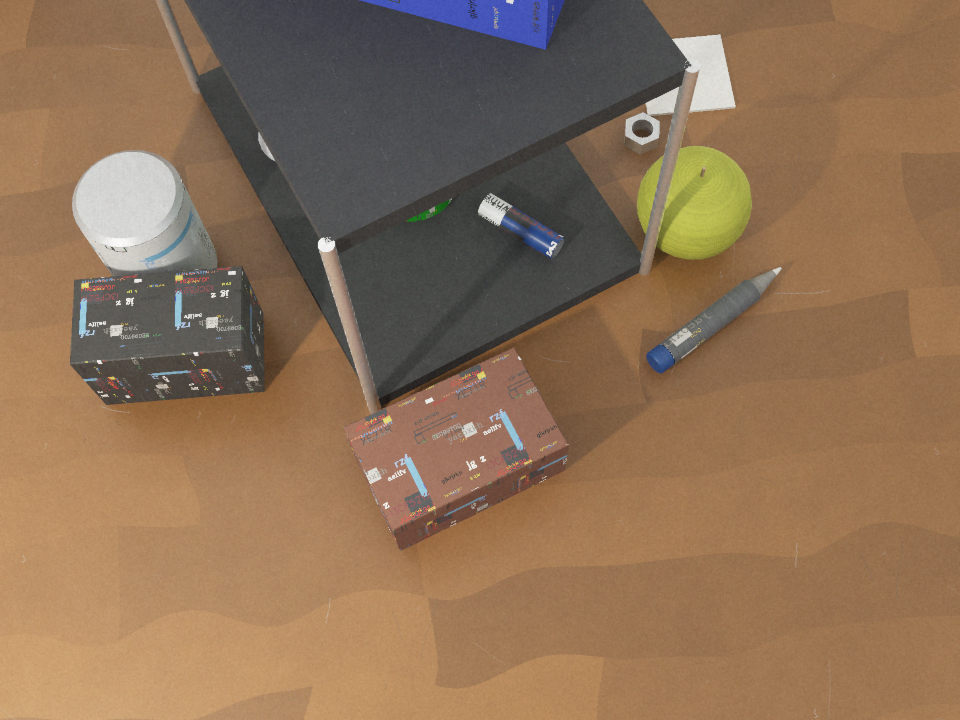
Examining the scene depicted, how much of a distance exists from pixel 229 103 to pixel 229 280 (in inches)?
7.77

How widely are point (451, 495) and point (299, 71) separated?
278 mm

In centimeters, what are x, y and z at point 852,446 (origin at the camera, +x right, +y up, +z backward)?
(25.8, -6.0, -82.8)

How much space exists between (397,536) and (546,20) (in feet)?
1.103

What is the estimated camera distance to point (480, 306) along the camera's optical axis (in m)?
0.858

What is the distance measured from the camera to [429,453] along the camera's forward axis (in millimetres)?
772

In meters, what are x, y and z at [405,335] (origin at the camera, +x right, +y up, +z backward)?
(-0.053, 0.017, -0.851)

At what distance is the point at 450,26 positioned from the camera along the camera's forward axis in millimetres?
667

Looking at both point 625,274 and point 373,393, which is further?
point 625,274

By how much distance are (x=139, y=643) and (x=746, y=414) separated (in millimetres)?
441

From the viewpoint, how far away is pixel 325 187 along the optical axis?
63.0cm

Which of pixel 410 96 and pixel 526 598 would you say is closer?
pixel 410 96

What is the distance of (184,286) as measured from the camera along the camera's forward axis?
0.799 m

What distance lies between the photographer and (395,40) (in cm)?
66.5

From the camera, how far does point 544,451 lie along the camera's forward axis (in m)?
0.771

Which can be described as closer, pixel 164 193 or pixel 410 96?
pixel 410 96

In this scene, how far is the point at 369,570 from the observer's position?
2.632ft
